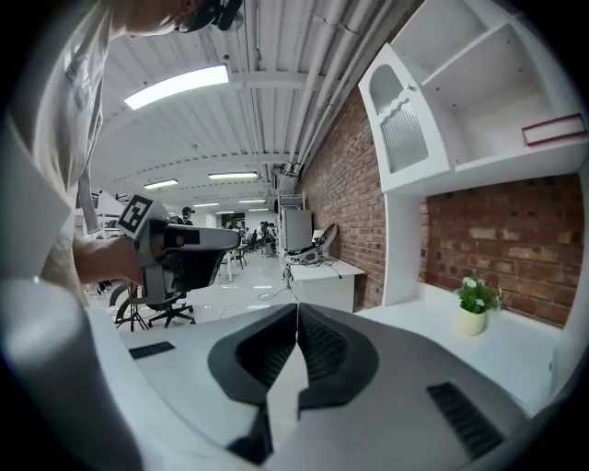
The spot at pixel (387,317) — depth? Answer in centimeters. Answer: Depth: 45.7 centimeters.
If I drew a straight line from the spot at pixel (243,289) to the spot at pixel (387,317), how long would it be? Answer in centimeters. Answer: It's about 264.0 centimeters.
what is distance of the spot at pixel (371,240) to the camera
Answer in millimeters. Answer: Approximately 1066 millimeters.
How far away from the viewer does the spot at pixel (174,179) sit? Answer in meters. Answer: Around 2.558 meters.
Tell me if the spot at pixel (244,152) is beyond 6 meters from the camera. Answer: nope
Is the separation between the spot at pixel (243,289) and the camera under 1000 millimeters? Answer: nope
